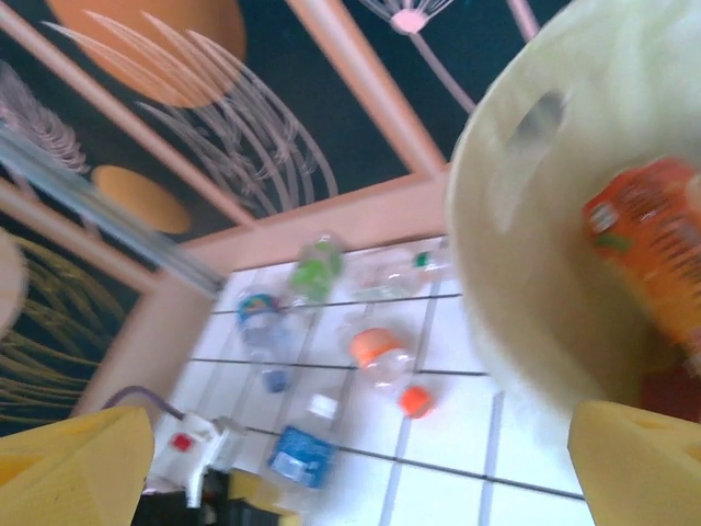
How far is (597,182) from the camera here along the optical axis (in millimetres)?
258

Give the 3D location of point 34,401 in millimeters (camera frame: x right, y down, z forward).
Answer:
(-516, 219, 700)

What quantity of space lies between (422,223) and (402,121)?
17.2 cm

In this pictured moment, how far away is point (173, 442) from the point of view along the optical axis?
2.089ft

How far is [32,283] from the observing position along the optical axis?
718mm

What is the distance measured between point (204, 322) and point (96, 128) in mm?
405

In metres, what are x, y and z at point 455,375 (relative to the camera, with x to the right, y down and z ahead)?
(0.115, 0.118, 0.474)

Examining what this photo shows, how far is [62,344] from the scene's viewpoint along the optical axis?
741 mm

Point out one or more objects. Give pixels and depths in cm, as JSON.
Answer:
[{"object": "orange-labelled bottle", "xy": [377, 350], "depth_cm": 48.7}]

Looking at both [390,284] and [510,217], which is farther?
[390,284]

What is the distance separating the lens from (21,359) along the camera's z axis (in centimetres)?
69.5

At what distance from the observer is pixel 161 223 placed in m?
0.822

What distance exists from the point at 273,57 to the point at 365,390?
394 mm

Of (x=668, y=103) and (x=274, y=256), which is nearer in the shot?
(x=668, y=103)

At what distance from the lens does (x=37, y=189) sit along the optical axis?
739 mm

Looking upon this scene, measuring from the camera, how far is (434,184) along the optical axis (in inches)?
21.19

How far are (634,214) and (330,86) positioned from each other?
0.334 m

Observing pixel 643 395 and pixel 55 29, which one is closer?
pixel 643 395
